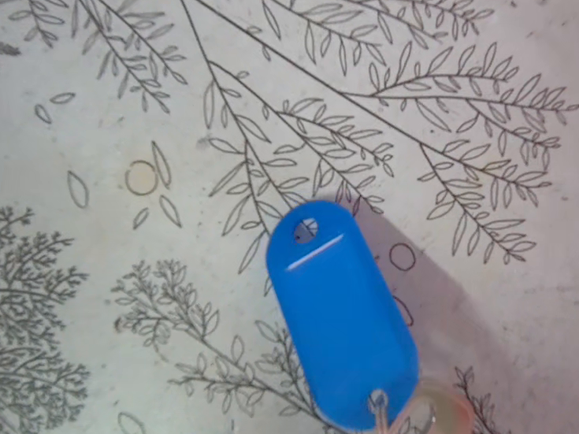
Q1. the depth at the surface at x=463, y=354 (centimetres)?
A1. 12.0

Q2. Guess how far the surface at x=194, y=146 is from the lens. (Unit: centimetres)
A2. 12.8

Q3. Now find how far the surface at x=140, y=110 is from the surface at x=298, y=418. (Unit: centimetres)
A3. 7.5

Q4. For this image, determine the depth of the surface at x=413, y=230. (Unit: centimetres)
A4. 12.2

